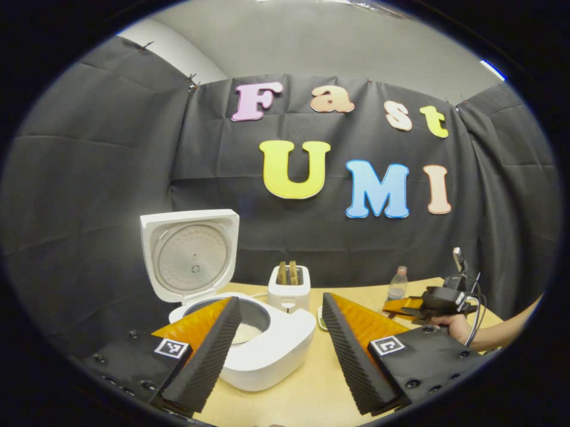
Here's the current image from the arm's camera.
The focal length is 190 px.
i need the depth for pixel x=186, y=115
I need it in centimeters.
About 90.7 cm
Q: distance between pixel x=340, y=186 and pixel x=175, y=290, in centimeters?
About 83.8 cm
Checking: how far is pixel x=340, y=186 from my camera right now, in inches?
About 35.3 in
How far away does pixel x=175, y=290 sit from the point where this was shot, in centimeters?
About 37.9 cm
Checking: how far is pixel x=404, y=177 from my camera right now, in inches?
About 33.7 in
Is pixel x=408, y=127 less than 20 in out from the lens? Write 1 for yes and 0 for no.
0
